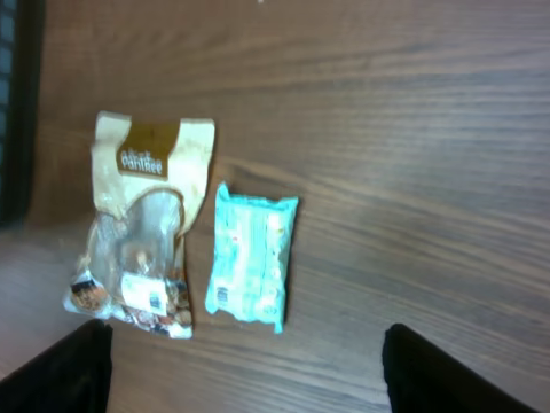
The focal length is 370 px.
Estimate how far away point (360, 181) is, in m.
0.32
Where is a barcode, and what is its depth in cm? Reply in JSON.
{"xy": [222, 288], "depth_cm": 34.8}
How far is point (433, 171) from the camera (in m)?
0.29
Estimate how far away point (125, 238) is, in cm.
39.1
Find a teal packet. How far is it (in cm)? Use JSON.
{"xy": [253, 219], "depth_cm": 32.7}
